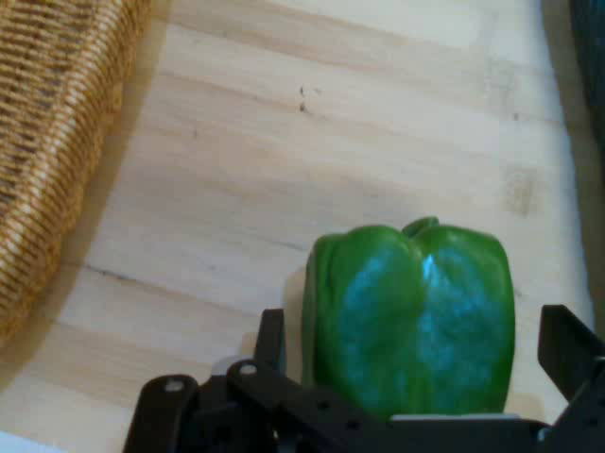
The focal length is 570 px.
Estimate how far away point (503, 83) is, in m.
0.255
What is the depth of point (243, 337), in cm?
22.2
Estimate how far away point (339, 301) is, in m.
0.179
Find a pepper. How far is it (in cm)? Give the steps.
Position in the image: (410, 316)
Endpoints: (302, 317), (514, 317)
Span in pixels = 514 - 302 = 212 px
Physical span ≈ 6.7 cm
Depth = focal length * physical span / span in pixels = 570 * 6.7 / 212 = 18.0 cm
